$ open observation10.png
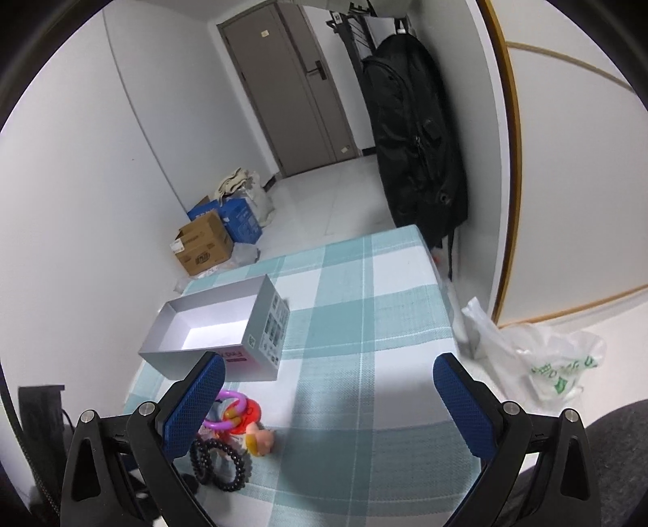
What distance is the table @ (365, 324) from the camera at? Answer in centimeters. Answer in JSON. {"estimate_cm": 25}
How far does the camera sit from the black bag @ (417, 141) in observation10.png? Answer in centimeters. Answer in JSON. {"estimate_cm": 36}
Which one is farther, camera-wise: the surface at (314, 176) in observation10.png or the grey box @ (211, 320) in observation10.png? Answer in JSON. {"estimate": "surface at (314, 176) in observation10.png"}
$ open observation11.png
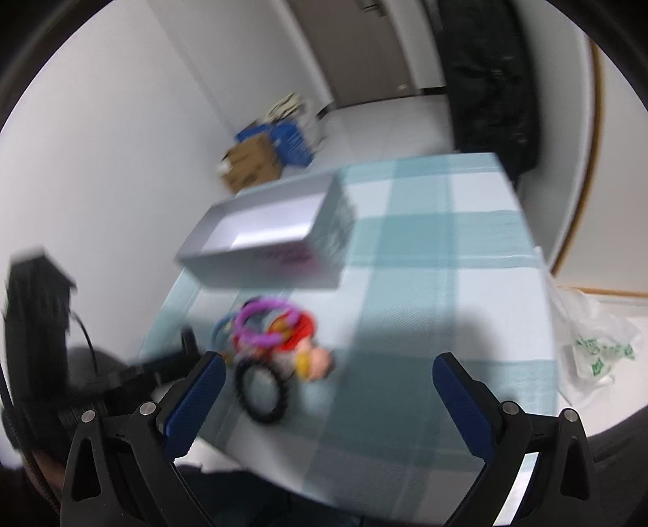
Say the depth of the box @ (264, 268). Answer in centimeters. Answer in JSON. {"estimate_cm": 21}
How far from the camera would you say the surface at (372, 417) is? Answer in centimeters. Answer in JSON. {"estimate_cm": 14}
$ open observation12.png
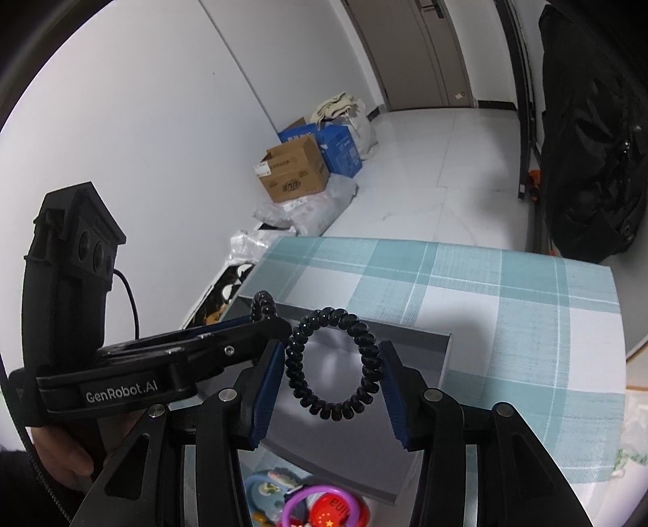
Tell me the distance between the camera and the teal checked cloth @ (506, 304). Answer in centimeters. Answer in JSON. {"estimate_cm": 18}
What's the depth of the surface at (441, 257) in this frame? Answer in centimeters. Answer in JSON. {"estimate_cm": 24}
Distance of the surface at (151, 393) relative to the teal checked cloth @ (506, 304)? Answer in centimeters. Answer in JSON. {"estimate_cm": 24}
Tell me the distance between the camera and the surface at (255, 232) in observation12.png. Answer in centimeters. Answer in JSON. {"estimate_cm": 102}
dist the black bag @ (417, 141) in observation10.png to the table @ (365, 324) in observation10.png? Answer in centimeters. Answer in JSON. {"estimate_cm": 32}
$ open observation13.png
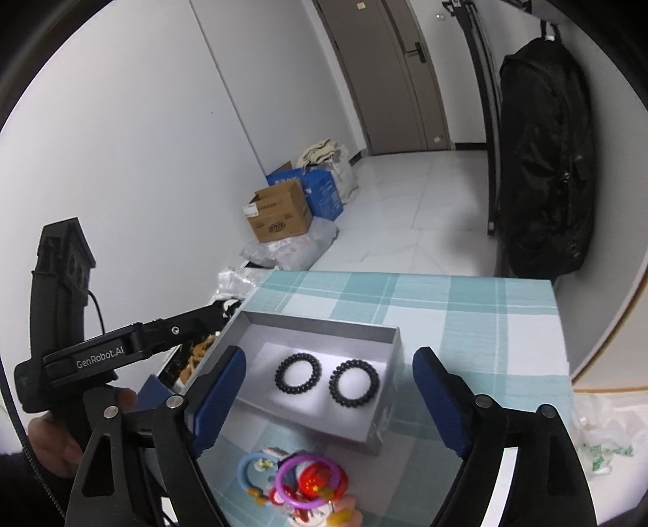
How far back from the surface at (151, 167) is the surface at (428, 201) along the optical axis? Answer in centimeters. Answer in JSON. {"estimate_cm": 57}
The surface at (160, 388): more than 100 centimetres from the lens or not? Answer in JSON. {"estimate": false}
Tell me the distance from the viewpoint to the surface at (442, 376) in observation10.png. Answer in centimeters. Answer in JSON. {"estimate_cm": 9}
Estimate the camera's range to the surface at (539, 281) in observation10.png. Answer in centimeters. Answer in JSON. {"estimate_cm": 36}
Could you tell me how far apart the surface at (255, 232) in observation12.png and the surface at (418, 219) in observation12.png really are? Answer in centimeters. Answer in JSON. {"estimate_cm": 67}
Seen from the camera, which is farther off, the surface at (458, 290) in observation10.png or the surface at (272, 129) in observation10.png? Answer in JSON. {"estimate": "surface at (272, 129) in observation10.png"}
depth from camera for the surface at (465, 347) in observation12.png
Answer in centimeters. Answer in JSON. {"estimate_cm": 17}
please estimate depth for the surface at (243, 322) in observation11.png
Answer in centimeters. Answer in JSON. {"estimate_cm": 19}
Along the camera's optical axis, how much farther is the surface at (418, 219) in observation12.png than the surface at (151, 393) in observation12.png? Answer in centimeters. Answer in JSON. {"estimate_cm": 83}
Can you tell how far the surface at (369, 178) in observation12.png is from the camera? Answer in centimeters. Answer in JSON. {"estimate_cm": 121}
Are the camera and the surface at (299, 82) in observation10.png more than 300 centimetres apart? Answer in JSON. {"estimate": false}
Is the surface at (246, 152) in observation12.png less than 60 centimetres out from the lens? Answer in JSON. {"estimate": false}
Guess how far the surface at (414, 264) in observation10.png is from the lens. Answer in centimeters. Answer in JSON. {"estimate_cm": 29}
